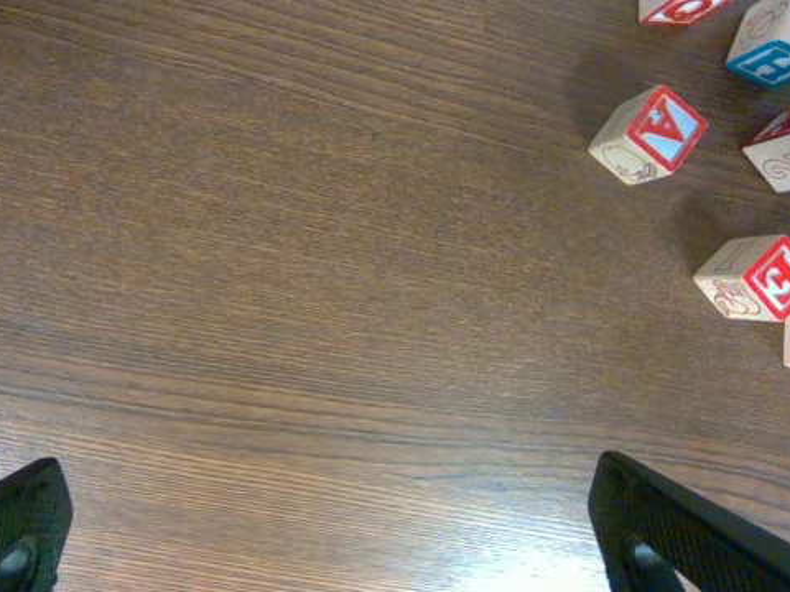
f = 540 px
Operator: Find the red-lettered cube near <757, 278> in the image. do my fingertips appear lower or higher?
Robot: The fingertips are lower in the image.
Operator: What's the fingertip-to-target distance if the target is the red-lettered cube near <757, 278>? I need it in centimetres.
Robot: It's 25 centimeters.
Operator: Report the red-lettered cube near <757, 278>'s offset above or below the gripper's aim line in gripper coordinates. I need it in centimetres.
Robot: Move the gripper 3 centimeters down.
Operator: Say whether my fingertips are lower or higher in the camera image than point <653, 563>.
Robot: In the camera image, the fingertips appear higher than point <653, 563>.
